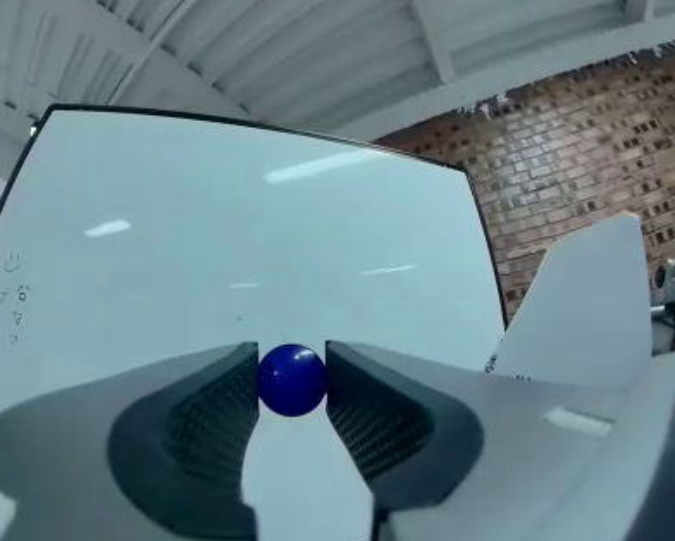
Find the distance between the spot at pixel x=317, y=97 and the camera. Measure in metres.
1.654

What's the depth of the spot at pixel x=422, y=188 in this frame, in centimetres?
63.8

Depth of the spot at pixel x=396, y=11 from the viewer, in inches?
41.7

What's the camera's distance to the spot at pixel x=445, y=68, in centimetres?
132.3

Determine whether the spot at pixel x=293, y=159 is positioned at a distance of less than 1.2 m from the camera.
yes

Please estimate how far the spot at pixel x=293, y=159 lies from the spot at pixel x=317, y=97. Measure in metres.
1.553

